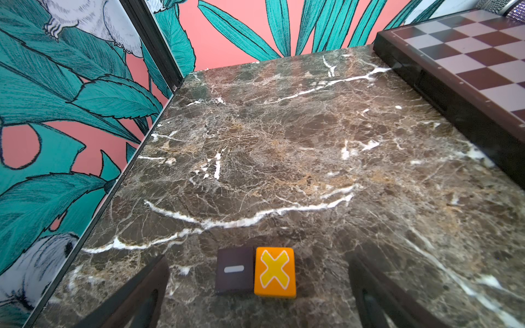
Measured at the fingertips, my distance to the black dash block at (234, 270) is 2 inches.
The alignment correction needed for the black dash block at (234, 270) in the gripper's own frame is 1 inch left and 2 inches down.
